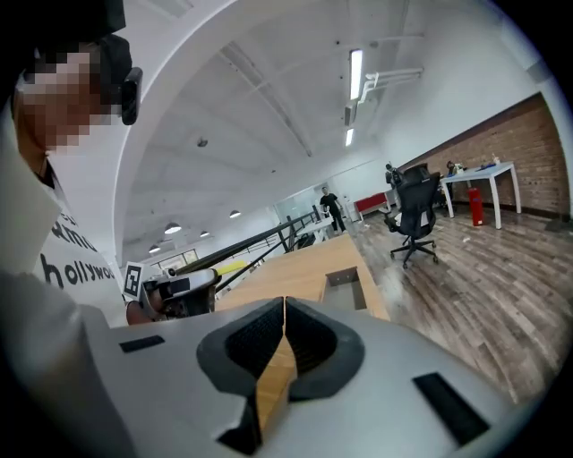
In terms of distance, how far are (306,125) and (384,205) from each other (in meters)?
3.96

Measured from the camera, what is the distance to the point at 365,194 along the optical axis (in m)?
5.00

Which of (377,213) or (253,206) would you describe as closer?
(377,213)

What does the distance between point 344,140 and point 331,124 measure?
162.8cm

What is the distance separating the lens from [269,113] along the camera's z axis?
2.54 m

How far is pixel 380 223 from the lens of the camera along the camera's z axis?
345.5 cm

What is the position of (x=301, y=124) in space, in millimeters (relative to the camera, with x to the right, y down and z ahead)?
(439, -3063, 3276)

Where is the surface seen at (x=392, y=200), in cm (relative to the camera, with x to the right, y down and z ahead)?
(425.8, -122.5, 451.9)

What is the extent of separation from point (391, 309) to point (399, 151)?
4.80 m

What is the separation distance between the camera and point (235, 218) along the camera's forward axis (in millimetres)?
5875

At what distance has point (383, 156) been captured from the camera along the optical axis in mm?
4334

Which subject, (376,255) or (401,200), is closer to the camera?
(401,200)

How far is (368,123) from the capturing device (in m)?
3.45

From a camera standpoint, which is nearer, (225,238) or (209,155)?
(209,155)

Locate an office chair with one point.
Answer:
[416,212]

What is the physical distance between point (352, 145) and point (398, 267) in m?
5.44

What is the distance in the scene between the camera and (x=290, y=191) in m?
5.84

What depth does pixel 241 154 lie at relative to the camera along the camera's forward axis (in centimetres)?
382.3
